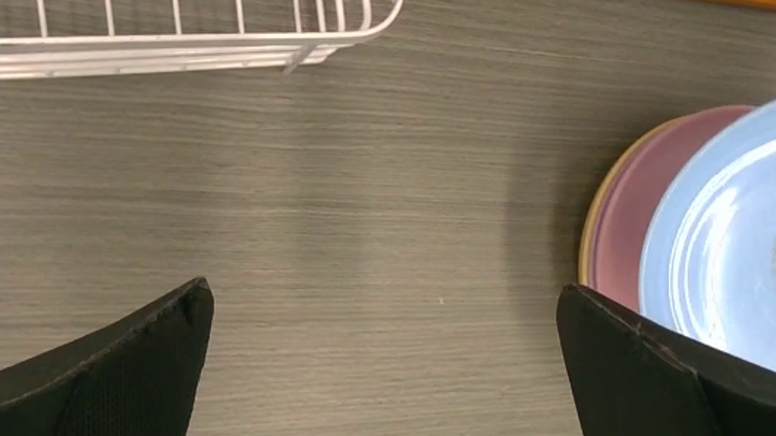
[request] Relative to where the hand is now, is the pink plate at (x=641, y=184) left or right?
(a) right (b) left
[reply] a
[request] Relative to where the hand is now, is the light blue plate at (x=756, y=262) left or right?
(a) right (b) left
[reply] a
